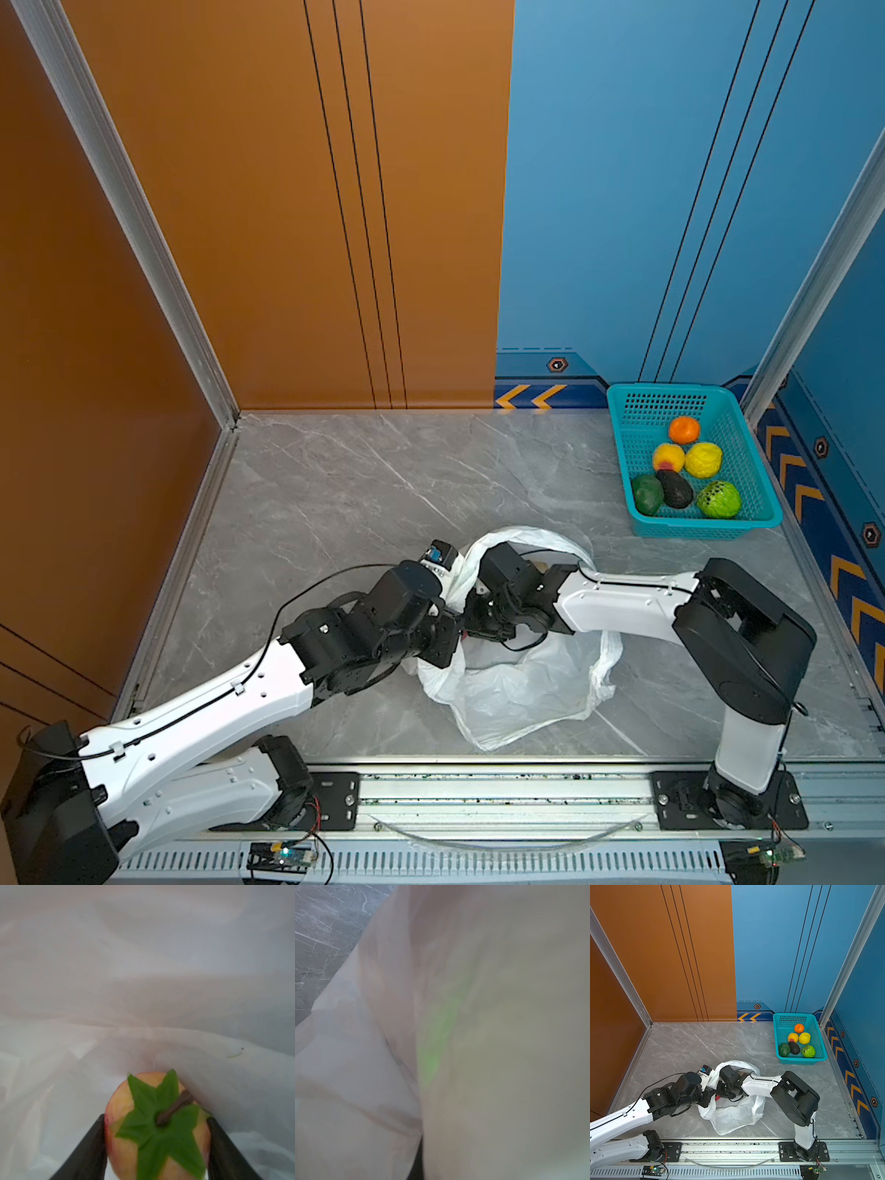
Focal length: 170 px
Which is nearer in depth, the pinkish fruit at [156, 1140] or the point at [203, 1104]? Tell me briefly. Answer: That's the pinkish fruit at [156, 1140].
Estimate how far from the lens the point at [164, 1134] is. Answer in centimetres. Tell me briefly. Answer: Close to 6.9 centimeters.
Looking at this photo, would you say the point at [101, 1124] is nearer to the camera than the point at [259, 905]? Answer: No
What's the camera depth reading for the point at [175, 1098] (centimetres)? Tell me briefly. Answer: Roughly 7.8 centimeters from the viewpoint.
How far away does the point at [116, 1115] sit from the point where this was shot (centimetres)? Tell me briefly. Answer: The camera is 7.7 centimeters from the point at [116, 1115].
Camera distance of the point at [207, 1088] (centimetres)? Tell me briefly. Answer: It's 9.1 centimeters away.
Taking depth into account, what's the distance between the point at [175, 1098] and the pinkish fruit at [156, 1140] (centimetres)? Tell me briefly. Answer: Estimated: 1.8 centimeters.
